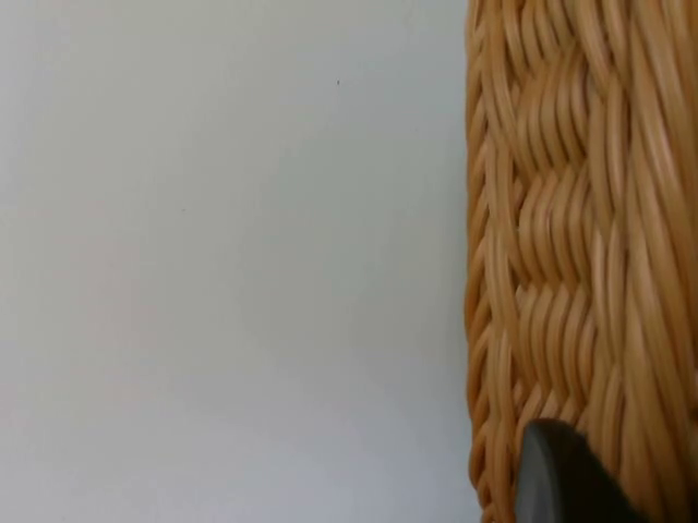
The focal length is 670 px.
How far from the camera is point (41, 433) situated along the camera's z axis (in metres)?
0.20

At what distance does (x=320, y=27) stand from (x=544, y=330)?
0.484 ft

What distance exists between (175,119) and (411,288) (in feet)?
0.34

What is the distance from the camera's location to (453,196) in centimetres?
26.6

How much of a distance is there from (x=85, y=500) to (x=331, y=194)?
5.04 inches

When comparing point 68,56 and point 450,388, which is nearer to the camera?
point 68,56

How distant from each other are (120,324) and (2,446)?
0.05 metres

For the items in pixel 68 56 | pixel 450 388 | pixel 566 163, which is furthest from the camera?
pixel 450 388

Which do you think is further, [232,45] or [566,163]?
[232,45]

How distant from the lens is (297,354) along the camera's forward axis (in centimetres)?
23.7

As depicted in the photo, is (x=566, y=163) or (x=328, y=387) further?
(x=328, y=387)

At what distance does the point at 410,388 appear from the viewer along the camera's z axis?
0.26 meters

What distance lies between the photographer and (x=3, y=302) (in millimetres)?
195

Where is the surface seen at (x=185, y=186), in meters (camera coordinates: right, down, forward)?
(-0.055, -0.028, 0.220)

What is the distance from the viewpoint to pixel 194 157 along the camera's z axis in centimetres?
22.1

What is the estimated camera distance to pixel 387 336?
25.2 cm

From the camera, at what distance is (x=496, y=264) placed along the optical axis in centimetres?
16.9

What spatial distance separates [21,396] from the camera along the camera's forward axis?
0.20m

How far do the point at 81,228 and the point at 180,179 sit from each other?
0.03 meters

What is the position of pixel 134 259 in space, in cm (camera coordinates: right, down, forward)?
(-6.9, -0.4, 21.3)

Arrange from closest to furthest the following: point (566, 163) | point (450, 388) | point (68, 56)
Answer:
point (566, 163) < point (68, 56) < point (450, 388)

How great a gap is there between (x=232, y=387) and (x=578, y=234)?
13.3 cm

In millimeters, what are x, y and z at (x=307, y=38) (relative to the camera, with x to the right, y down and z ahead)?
(-16, -84, 240)
